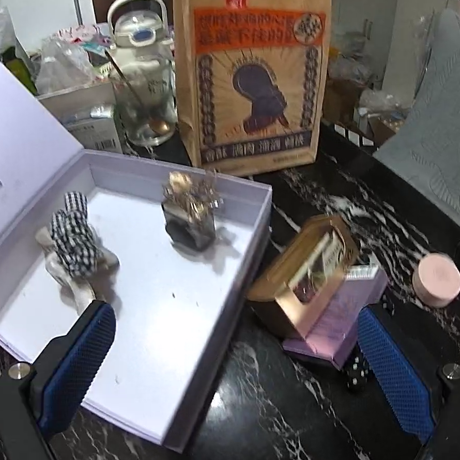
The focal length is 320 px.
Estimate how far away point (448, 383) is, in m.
0.06
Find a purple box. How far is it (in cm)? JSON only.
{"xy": [331, 342], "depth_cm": 19.9}
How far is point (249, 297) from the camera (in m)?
0.23
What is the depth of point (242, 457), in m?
0.18
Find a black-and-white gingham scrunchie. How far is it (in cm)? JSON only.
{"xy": [72, 234], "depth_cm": 23.4}
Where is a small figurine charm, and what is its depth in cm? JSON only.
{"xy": [189, 204], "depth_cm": 26.8}
